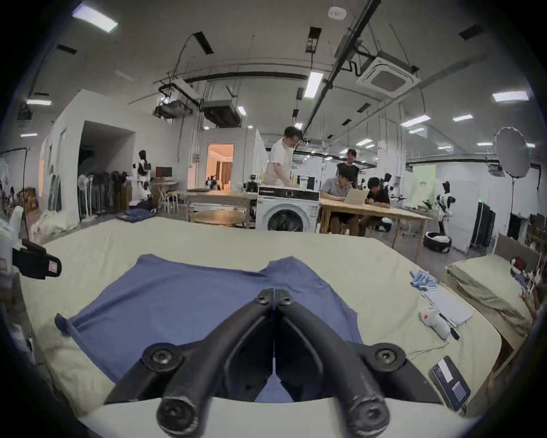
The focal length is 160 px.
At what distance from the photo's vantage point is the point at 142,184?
2912 mm

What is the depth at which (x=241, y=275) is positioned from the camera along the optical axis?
1.548 ft

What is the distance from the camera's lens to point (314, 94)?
3.400m

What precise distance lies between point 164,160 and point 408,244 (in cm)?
774.2

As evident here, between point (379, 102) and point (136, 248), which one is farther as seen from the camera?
point (379, 102)

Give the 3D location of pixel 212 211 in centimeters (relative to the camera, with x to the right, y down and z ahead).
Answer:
(-86.3, -10.2, 217.3)

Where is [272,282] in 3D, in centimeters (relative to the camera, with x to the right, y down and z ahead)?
(-0.3, 18.6, 45.2)

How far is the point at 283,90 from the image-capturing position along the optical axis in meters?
5.679

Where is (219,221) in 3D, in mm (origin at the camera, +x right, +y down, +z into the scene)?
(-588, 23, 1704)

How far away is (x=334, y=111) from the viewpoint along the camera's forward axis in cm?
693.9

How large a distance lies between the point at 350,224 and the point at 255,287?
1948 mm

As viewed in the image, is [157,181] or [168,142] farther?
[168,142]

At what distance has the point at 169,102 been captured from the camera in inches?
147.51

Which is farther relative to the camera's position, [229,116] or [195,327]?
[229,116]

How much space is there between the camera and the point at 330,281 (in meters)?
0.507

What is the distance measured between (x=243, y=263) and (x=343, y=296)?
367 mm

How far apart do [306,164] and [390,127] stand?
4.750 meters

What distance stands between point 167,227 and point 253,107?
8.838 meters

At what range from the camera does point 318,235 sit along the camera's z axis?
1045 mm

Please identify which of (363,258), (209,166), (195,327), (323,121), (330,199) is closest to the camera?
(195,327)

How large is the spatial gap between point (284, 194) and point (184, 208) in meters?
4.008

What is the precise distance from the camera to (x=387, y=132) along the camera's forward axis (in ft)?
16.139

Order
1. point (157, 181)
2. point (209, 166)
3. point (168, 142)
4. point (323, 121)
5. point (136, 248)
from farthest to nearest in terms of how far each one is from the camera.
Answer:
point (323, 121)
point (209, 166)
point (168, 142)
point (157, 181)
point (136, 248)
